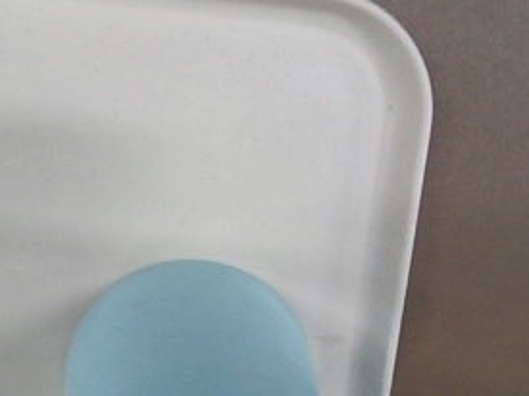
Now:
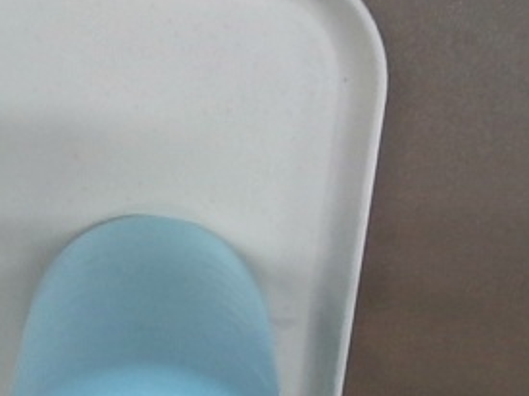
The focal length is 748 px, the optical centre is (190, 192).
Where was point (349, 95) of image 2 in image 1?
[393, 122]
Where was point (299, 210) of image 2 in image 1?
[345, 233]
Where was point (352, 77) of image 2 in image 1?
[397, 106]
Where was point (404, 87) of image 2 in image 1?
[446, 114]
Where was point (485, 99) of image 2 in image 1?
[523, 124]
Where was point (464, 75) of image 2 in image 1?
[503, 103]
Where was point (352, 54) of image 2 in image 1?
[397, 84]
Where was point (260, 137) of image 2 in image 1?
[308, 163]
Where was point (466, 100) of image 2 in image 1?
[504, 126]
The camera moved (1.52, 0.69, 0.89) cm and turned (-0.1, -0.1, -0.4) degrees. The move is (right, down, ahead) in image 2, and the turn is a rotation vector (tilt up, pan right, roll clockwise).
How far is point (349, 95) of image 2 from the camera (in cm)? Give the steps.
In image 1: (393, 122)
Lens distortion: small
Corrected for the turn = (393, 122) rotated by (0.1, 0.1, 0.4) degrees = (395, 122)
Disparity in x = 395 - 349 = 46 px
Pixels from centre = 395 - 190 = 205 px
Depth = (focal length * move right - pixels from centre * move ahead) / disparity = (748 * 1.52 - 205 * 0.89) / 46 = (1136.96 - 182.45) / 46 = 954.51 / 46 = 20.8 cm
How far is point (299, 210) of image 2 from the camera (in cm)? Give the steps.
In image 1: (345, 233)
Lens distortion: small
Corrected for the turn = (345, 233) rotated by (0.1, 0.1, 0.4) degrees = (346, 233)
Disparity in x = 346 - 299 = 47 px
Pixels from centre = 346 - 190 = 156 px
Depth = (focal length * move right - pixels from centre * move ahead) / disparity = (748 * 1.52 - 156 * 0.89) / 47 = (1136.96 - 138.84) / 47 = 998.12 / 47 = 21.2 cm
